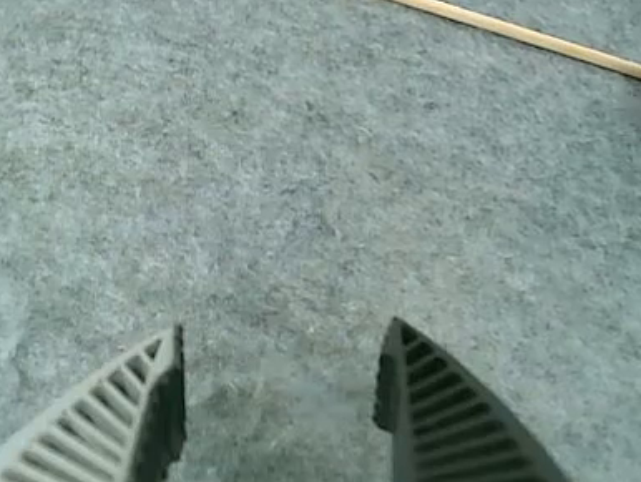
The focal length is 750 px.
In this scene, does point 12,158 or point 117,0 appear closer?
point 12,158

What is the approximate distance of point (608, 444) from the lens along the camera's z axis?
9.26 inches

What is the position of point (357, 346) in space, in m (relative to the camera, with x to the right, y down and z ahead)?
(0.011, 0.031, 0.224)

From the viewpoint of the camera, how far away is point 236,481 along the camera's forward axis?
190 mm

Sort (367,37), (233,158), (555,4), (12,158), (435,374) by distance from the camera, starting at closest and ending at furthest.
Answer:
1. (435,374)
2. (12,158)
3. (233,158)
4. (367,37)
5. (555,4)

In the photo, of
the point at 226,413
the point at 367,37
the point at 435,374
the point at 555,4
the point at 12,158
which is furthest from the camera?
the point at 555,4

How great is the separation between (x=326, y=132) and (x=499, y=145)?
71 millimetres

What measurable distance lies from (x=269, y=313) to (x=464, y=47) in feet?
0.546

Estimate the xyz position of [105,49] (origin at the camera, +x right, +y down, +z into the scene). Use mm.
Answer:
(-76, -68, 259)

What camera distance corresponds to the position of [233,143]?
0.253 metres

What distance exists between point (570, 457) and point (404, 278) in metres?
0.070

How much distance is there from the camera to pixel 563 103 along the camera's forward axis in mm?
324

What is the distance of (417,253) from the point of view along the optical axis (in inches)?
9.94

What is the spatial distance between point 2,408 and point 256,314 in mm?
73

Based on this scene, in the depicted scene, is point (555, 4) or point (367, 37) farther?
point (555, 4)

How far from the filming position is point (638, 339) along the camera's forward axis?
0.862 feet

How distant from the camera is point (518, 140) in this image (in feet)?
0.991

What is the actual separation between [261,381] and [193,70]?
0.121m

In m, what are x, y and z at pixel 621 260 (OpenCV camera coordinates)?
(0.107, 0.007, 0.282)

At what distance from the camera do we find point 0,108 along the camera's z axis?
0.229 m

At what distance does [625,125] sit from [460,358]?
0.153m

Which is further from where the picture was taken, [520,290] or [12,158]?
[520,290]

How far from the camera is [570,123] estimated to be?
31.8cm
